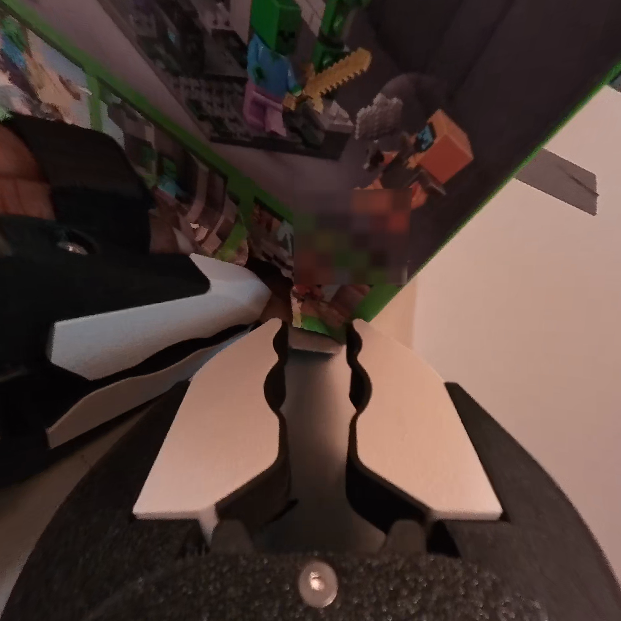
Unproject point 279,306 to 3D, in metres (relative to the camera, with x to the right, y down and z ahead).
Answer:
(-0.013, 0.000, 0.156)

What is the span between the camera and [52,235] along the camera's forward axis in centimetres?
6.9

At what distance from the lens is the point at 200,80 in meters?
0.11

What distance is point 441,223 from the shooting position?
0.309ft

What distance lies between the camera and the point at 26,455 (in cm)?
9.6

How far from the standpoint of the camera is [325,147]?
101mm

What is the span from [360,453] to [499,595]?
33mm

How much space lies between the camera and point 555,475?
0.16 metres

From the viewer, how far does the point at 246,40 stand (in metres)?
0.09

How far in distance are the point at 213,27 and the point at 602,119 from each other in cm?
37.9

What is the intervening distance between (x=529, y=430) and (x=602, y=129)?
0.982 feet

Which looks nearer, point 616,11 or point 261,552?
point 616,11

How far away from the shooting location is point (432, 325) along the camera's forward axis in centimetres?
18.4

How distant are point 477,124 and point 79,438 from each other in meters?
0.16

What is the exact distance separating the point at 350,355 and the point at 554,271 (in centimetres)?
18.7

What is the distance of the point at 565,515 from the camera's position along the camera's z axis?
0.187ft

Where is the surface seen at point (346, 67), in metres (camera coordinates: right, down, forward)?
(0.009, -0.055, 0.085)

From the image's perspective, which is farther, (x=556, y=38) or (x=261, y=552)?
(x=261, y=552)

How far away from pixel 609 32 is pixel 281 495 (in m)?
0.10

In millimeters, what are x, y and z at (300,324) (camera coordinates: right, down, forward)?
(-4, 8, 154)
